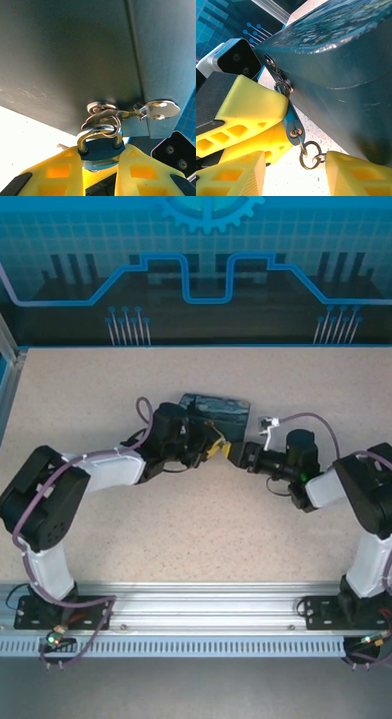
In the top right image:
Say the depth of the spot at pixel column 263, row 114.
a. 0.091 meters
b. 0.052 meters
a
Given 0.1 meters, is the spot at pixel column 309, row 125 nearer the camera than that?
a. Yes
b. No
b
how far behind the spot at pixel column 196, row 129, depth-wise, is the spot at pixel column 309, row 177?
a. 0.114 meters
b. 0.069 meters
a
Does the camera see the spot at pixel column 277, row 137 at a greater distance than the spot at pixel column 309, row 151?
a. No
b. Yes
a
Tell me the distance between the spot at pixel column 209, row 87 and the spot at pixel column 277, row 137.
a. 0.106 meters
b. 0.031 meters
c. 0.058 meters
c
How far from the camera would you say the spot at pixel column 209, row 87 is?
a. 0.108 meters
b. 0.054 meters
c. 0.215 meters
a
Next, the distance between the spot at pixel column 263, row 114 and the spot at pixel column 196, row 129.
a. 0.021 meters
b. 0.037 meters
b
